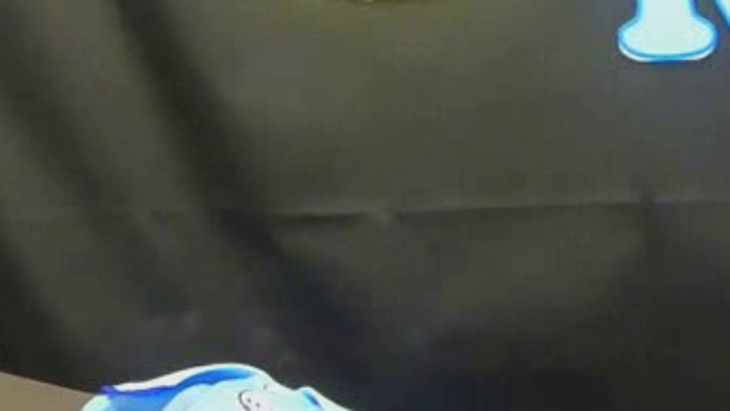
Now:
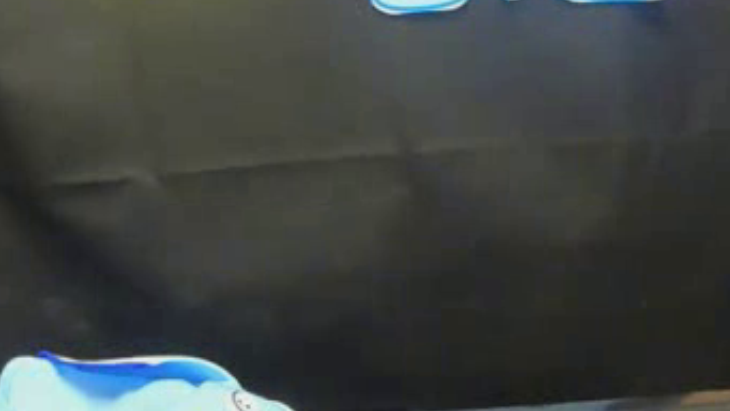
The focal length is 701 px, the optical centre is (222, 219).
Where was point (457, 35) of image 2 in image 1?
[700, 85]
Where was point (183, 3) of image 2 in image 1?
[428, 35]
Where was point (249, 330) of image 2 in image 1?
[475, 375]
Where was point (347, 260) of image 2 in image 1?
[578, 308]
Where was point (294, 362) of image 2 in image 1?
[509, 409]
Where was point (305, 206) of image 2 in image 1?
[543, 252]
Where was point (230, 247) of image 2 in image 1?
[462, 289]
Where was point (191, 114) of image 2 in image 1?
[436, 151]
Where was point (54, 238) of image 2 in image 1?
[278, 270]
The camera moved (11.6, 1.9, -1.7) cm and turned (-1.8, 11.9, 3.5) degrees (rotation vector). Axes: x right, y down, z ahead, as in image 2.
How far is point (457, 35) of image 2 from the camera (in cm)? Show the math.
In image 1: (700, 85)
Lens distortion: too large to triangulate
Depth by eye ~ 75.5 cm
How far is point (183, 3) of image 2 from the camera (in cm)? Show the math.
In image 1: (428, 35)
Lens distortion: too large to triangulate
Depth by eye ~ 81.8 cm
